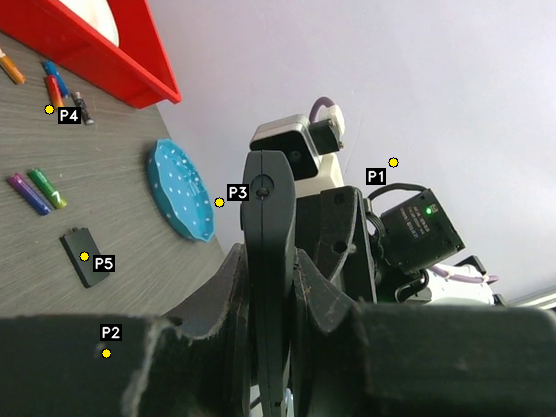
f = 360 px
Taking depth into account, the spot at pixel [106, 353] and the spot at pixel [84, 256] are 37.1 centimeters apart.
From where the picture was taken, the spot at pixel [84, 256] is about 35.6 centimeters away.
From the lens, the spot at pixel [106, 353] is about 3.1 centimeters away.
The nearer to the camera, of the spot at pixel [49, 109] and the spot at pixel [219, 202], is the spot at pixel [49, 109].
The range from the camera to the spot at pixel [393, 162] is 76.2 centimeters.
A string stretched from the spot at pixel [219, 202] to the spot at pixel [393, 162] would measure 38.4 centimeters.
